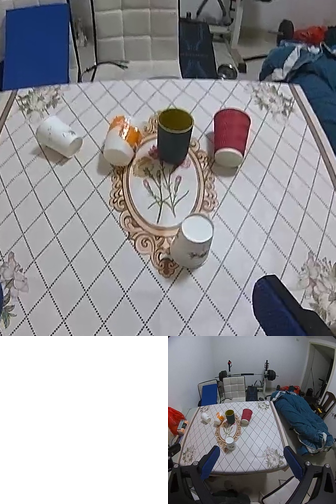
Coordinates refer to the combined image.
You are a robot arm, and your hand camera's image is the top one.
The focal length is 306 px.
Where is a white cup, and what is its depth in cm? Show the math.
Position in the image: (58, 137)
Opposite edges: (38, 124), (77, 151)
Apparent size = sqrt((77 - 38)^2 + (151 - 124)^2) = 47 px
Real size ≈ 10.7 cm
Depth = focal length * real size / apparent size = 306 * 10.7 / 47 = 69.7 cm
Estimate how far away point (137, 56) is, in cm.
139.6
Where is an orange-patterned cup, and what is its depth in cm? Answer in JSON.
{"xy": [120, 141], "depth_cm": 61.1}
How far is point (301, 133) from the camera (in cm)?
69.7
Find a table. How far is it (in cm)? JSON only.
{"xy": [74, 298], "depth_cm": 49.8}
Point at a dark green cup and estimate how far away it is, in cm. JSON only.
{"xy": [175, 136], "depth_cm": 57.6}
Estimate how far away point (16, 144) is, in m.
0.713
